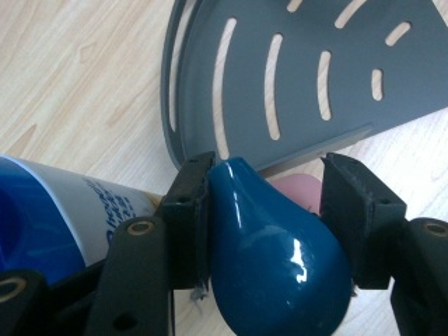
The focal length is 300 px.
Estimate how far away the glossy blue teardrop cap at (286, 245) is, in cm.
8.4
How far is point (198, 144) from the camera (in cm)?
22.9
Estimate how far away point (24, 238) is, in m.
0.072
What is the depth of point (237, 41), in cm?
23.9
